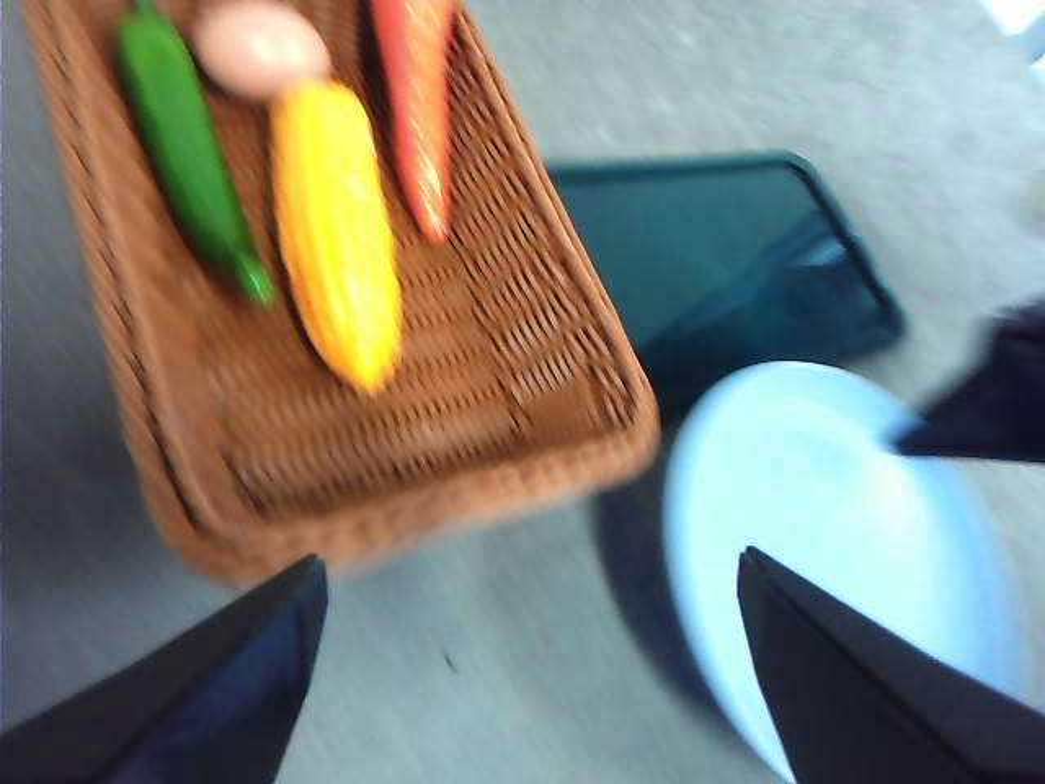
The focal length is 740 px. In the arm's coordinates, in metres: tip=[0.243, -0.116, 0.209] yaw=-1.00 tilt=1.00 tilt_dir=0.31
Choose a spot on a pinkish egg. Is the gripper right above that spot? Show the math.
Pinkish egg: pixel (263, 43)
Spot straight below the gripper: (344, 748)
Gap right in the picture ~ -0.087 m
Gap up in the picture ~ 0.275 m
Picture right, in the arm's axes = (cos(yaw), sin(yaw)) = (cos(-1.00), sin(-1.00)) = (0.540, -0.841)
Picture up, in the arm's axes = (-sin(yaw), cos(yaw)) = (0.841, 0.540)
Move = gap right * picture right + gap up * picture up = -0.087 * (0.540, -0.841) + 0.275 * (0.841, 0.540) = (0.184, 0.222) m
Goal = tip + move = (0.243, -0.116) + (0.184, 0.222) = (0.427, 0.106) m
Distance to move = sqrt(0.184**2 + 0.222**2) = 0.288 m
Lined up (within 0.02 m)? 0.288 >= 0.02, so no
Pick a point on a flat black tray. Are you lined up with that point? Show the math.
Flat black tray: pixel (719, 263)
Spot straight below the gripper: (344, 748)
Gap right in the picture ~ 0.193 m
Gap up in the picture ~ 0.287 m
Picture right, in the arm's axes = (cos(yaw), sin(yaw)) = (cos(-1.00), sin(-1.00)) = (0.540, -0.841)
Picture up, in the arm's axes = (-sin(yaw), cos(yaw)) = (0.841, 0.540)
Move = gap right * picture right + gap up * picture up = 0.193 * (0.540, -0.841) + 0.287 * (0.841, 0.540) = (0.346, -0.007) m
Goal = tip + move = (0.243, -0.116) + (0.346, -0.007) = (0.589, -0.123) m
Distance to move = sqrt(0.346**2 + (-0.007)**2) = 0.346 m
Lined up (within 0.02 m)? 0.346 >= 0.02, so no
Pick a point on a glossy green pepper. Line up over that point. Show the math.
Glossy green pepper: pixel (188, 147)
Spot straight below the gripper: (344, 748)
Gap right in the picture ~ -0.105 m
Gap up in the picture ~ 0.215 m
Picture right, in the arm's axes = (cos(yaw), sin(yaw)) = (cos(-1.00), sin(-1.00)) = (0.540, -0.841)
Picture up, in the arm's axes = (-sin(yaw), cos(yaw)) = (0.841, 0.540)
Move = gap right * picture right + gap up * picture up = -0.105 * (0.540, -0.841) + 0.215 * (0.841, 0.540) = (0.124, 0.204) m
Goal = tip + move = (0.243, -0.116) + (0.124, 0.204) = (0.367, 0.088) m
Distance to move = sqrt(0.124**2 + 0.204**2) = 0.239 m
Lined up before moving (within 0.02 m)? 0.239 >= 0.02, so no
